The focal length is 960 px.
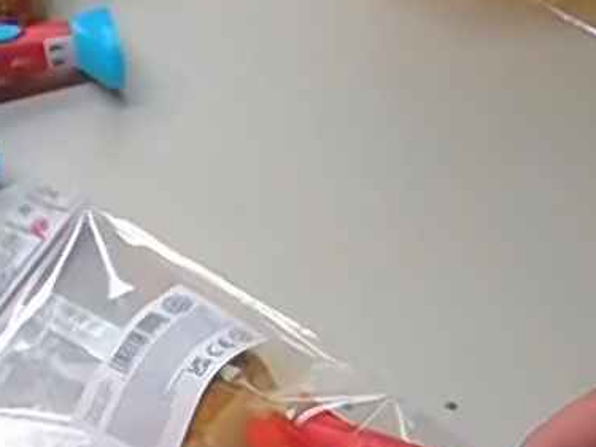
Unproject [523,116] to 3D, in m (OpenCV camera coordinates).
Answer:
(0.105, -0.049, 0.451)

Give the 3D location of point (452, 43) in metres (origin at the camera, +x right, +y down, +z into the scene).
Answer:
(0.071, -0.082, 0.449)

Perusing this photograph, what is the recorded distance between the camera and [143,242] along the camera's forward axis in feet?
1.104

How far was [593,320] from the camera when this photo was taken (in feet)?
1.530

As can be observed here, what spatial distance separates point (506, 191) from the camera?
0.459 metres

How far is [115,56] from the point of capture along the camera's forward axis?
15.33 inches

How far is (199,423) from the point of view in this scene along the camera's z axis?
0.940 ft

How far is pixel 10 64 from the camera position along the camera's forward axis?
38.9cm

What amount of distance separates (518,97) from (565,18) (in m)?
0.040

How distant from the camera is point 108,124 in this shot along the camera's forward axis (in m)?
0.394

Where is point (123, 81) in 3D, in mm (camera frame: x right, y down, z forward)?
(-72, -58, 396)

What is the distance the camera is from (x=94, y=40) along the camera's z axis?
15.24 inches

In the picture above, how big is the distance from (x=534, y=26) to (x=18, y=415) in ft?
0.919

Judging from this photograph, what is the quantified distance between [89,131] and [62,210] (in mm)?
48

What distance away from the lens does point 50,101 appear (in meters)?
0.403

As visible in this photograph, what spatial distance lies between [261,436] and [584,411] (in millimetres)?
93
